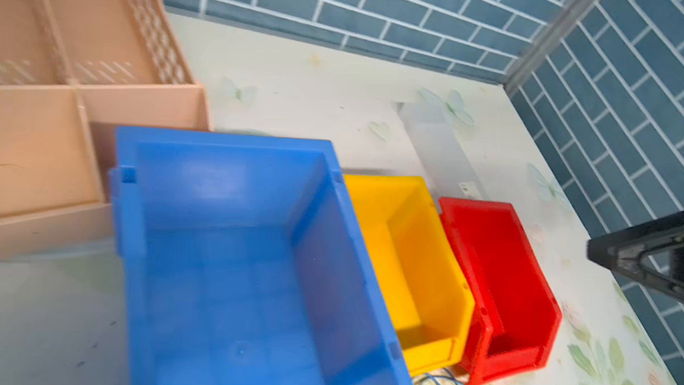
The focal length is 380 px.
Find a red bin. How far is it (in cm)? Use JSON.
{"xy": [517, 311], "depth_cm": 44.8}
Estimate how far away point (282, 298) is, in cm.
34.7
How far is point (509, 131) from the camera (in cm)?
74.1
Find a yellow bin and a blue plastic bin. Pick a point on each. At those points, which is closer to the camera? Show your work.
Yellow bin: pixel (420, 276), depth ≈ 40.8 cm
Blue plastic bin: pixel (267, 346), depth ≈ 32.0 cm
Comparison: 32.0 < 40.8
Closer: blue plastic bin
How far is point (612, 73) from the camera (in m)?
0.69
